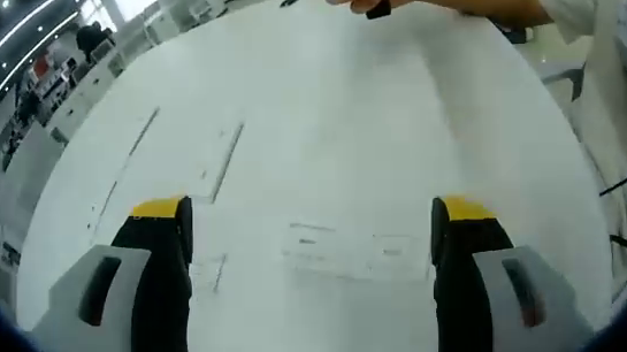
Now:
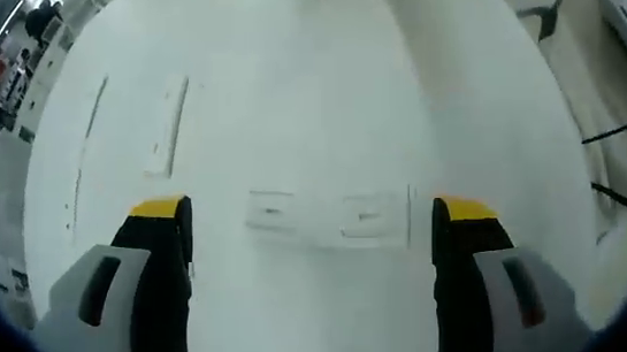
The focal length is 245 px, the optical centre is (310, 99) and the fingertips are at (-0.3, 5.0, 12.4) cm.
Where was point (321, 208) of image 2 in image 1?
[352, 243]
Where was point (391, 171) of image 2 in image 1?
[417, 214]
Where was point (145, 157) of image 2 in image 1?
[191, 181]
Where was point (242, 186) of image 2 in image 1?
[280, 218]
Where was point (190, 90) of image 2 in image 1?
[244, 132]
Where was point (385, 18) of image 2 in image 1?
[425, 83]
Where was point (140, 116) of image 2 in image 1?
[191, 146]
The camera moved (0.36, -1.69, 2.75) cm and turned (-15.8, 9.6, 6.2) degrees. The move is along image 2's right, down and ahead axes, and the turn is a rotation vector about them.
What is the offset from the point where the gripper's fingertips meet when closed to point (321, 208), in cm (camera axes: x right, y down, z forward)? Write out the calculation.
Match in image 1: (352, 243)
Lens distortion: too large to triangulate
Depth by eye ≈ 14.7 cm
Right of the camera ≈ 0.7 cm
Down from the camera ≈ 7.0 cm
From the fingertips = (right, down, depth) - fingertips = (0.7, 7.0, 14.7) - (-0.3, 5.0, 12.4) = (1.0, 2.0, 2.3) cm
Between the fingers? no
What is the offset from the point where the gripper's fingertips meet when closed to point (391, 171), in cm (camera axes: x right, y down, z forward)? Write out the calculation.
Match in image 1: (417, 214)
Lens distortion: too large to triangulate
Depth by eye ≈ 14.7 cm
Right of the camera ≈ 5.3 cm
Down from the camera ≈ 4.7 cm
From the fingertips = (right, down, depth) - fingertips = (5.3, 4.7, 14.7) - (-0.3, 5.0, 12.4) = (5.6, -0.3, 2.3) cm
Between the fingers? no
